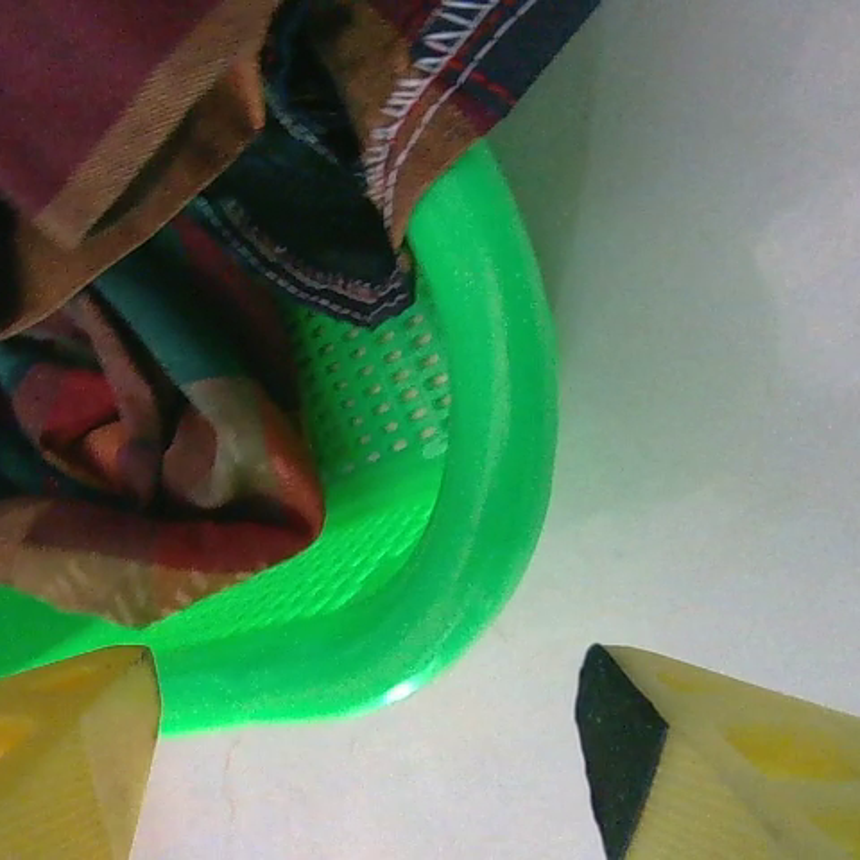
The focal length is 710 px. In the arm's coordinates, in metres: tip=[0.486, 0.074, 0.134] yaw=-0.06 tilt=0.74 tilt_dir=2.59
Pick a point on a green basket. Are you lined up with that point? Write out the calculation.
Green basket: pixel (430, 407)
Where the gripper would land if lowered straight down: (454, 631)
Error right in the image ≈ -0.067 m
Error up in the image ≈ 0.023 m
Image right, in the arm's axes = (cos(yaw), sin(yaw)) = (cos(-0.06), sin(-0.06)) = (0.998, -0.060)
Image up, in the arm's axes = (-sin(yaw), cos(yaw)) = (0.060, 0.998)
Move = error right * image right + error up * image up = -0.067 * (0.998, -0.060) + 0.023 * (0.060, 0.998) = (-0.065, 0.027) m
Target = tip + move = (0.486, 0.074) + (-0.065, 0.027) = (0.421, 0.101) m
Length of the move = sqrt((-0.065)^2 + 0.027^2) = 0.070 m
Lined up (within 0.02 m)? 0.070 >= 0.02, so no
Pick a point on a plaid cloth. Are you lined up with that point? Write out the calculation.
Plaid cloth: pixel (104, 461)
Where the gripper would land if lowered straight down: (454, 631)
Error right in the image ≈ -0.163 m
Error up in the image ≈ 0.001 m
Image right, in the arm's axes = (cos(yaw), sin(yaw)) = (cos(-0.06), sin(-0.06)) = (0.998, -0.060)
Image up, in the arm's axes = (-sin(yaw), cos(yaw)) = (0.060, 0.998)
Move = error right * image right + error up * image up = -0.163 * (0.998, -0.060) + 0.001 * (0.060, 0.998) = (-0.163, 0.011) m
Target = tip + move = (0.486, 0.074) + (-0.163, 0.011) = (0.323, 0.085) m
Length of the move = sqrt((-0.163)^2 + 0.011^2) = 0.163 m
Lined up (within 0.02 m)? 0.163 >= 0.02, so no
